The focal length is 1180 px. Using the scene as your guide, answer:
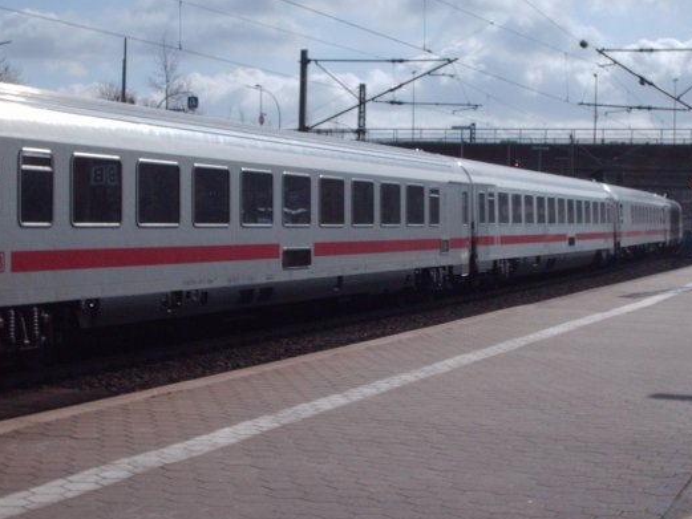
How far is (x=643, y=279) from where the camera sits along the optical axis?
34.5 meters

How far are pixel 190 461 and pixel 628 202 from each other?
43.9m

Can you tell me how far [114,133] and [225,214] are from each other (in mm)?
2822

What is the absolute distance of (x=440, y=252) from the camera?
25.3m

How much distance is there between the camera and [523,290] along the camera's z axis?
30.9m

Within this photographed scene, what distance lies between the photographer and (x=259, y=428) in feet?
31.7

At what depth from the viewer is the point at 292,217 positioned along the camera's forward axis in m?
18.6

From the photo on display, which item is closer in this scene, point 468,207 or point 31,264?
point 31,264

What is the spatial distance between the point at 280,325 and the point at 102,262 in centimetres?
713

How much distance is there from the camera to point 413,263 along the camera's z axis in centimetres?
2390

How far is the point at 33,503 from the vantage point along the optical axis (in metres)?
7.13

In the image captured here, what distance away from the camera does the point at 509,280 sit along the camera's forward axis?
34767 mm

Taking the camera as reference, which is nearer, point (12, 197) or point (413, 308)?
point (12, 197)

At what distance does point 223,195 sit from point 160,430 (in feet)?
24.4

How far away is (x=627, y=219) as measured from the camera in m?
49.6

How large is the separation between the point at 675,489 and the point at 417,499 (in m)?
1.82

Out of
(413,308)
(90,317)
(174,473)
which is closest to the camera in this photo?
(174,473)

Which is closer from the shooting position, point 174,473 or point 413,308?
point 174,473

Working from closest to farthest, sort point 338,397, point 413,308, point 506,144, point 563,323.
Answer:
1. point 338,397
2. point 563,323
3. point 413,308
4. point 506,144

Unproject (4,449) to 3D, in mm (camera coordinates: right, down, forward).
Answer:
(-2476, 1377, 8589)

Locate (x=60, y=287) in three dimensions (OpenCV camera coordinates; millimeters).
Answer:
(-3186, 312, 13145)

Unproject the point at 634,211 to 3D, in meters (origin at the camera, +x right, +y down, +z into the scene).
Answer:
(12.52, -2.09, 51.71)

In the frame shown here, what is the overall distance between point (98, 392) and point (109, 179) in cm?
277
